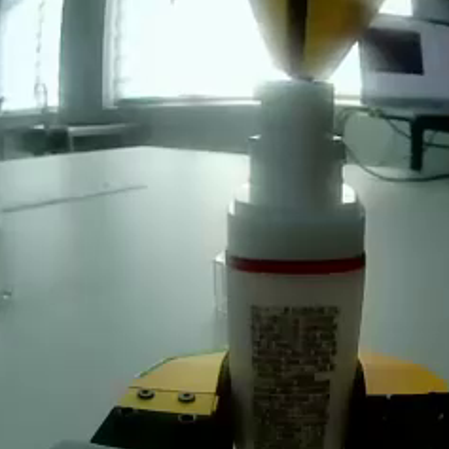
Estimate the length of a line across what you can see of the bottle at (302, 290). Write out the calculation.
Real size ≈ 2.8 cm
Edge pixels: (226, 290), (362, 290)
Size in the image = 362 - 226 = 136 px
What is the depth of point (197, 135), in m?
1.796
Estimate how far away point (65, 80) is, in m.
2.370
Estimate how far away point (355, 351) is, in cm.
8.3
